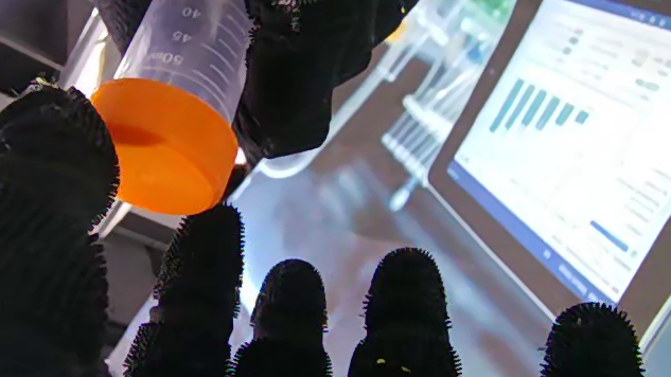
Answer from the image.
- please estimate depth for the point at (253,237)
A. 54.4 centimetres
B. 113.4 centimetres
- B. 113.4 centimetres
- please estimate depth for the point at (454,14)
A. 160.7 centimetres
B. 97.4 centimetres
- B. 97.4 centimetres
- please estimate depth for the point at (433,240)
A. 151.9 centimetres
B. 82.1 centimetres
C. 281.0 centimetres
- B. 82.1 centimetres
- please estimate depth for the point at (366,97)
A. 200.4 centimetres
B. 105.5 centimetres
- B. 105.5 centimetres
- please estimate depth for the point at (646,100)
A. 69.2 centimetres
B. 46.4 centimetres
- A. 69.2 centimetres
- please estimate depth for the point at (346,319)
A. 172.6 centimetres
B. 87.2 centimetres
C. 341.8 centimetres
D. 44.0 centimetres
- B. 87.2 centimetres
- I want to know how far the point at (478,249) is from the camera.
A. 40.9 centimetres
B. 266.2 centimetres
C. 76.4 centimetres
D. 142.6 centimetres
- C. 76.4 centimetres
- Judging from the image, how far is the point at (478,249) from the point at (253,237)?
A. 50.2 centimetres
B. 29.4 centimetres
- A. 50.2 centimetres
